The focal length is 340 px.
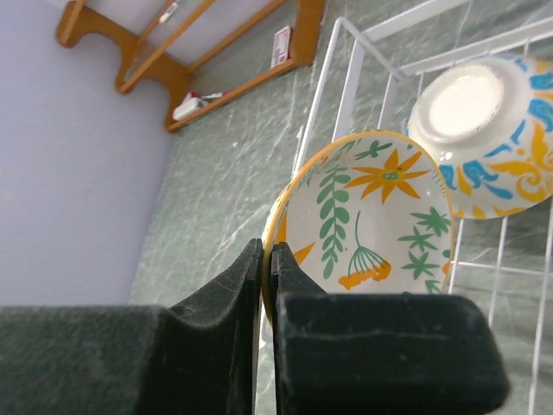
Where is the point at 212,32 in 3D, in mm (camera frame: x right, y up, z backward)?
(-159, 387, -758)

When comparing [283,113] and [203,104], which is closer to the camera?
[283,113]

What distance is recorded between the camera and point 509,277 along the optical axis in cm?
25.0

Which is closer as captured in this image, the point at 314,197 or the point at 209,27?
the point at 314,197

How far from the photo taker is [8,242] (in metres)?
0.68

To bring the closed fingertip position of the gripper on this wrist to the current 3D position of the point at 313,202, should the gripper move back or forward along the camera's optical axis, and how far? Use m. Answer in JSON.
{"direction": "forward", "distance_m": 0.028}

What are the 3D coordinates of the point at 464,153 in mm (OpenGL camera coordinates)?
(113, 32, -210)

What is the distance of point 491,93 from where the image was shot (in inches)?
7.88

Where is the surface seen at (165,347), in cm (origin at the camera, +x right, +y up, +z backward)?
(-1.1, -1.4, -3.2)

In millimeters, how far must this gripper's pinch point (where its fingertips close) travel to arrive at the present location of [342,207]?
57

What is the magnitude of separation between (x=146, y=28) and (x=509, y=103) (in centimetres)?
81.0

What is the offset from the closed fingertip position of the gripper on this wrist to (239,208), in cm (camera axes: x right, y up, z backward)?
(-6.7, 1.1, -40.4)

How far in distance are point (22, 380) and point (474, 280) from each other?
0.976 feet

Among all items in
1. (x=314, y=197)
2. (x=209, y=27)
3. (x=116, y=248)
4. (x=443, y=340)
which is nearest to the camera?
(x=443, y=340)

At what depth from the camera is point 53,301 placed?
0.73 meters

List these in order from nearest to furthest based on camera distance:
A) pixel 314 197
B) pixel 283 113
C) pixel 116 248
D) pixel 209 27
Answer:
pixel 314 197
pixel 283 113
pixel 209 27
pixel 116 248

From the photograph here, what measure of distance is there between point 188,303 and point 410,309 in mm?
58

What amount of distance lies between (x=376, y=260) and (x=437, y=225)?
4.0cm

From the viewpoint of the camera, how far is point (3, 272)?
67.8cm

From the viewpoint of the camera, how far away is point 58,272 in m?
0.74

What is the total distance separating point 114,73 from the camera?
0.83 m

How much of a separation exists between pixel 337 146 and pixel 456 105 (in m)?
0.11

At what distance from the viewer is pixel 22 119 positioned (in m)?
0.71

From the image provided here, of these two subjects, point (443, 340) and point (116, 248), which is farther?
point (116, 248)

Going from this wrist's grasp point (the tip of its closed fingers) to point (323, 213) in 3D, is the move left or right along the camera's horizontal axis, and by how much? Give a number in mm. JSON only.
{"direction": "right", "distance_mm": 25}

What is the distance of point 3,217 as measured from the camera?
68.1cm

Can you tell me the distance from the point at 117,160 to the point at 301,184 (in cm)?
78.8
